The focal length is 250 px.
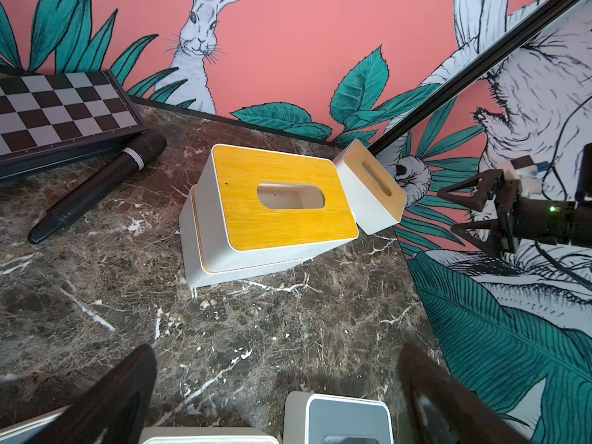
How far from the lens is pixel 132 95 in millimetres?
477

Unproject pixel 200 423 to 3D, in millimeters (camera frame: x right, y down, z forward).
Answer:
(-132, 258, 337)

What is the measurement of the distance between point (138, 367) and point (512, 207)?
1.577 feet

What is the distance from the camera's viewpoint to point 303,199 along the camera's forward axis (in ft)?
1.22

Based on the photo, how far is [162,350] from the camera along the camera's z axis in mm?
339

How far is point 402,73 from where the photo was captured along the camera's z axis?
2.163 ft

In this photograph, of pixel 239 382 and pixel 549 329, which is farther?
pixel 549 329

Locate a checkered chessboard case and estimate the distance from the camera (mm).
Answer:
(21, 115), 305 mm

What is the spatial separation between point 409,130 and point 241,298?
741 millimetres

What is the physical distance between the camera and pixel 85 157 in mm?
361

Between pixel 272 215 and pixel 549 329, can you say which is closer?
pixel 272 215

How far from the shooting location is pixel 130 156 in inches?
14.69

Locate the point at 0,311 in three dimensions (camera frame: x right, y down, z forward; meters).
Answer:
(-0.341, 0.097, 0.259)

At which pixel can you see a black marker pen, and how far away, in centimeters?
(98, 188), 33.8 centimeters

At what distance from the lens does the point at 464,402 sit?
7.1 cm

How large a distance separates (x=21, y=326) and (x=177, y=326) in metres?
0.17

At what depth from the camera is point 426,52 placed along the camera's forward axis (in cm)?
62.1

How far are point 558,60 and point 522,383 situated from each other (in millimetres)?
688

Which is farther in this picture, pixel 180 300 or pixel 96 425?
pixel 180 300
